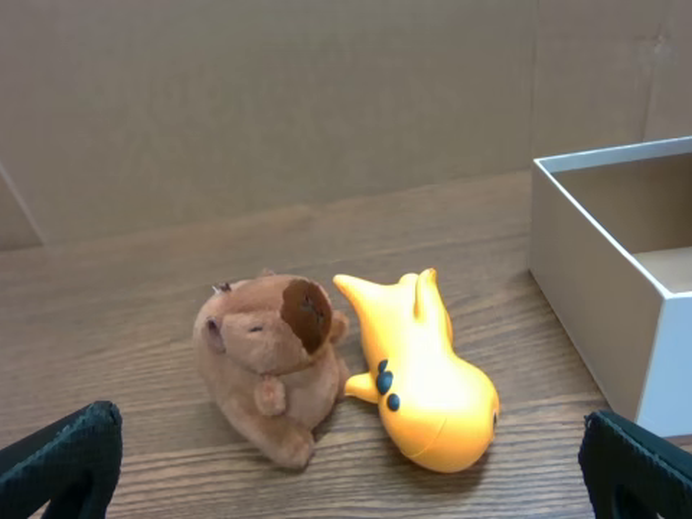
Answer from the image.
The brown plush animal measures 101mm across.
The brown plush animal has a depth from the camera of 246mm.
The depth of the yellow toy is 237mm.
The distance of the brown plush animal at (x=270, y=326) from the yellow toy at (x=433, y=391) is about 90mm.
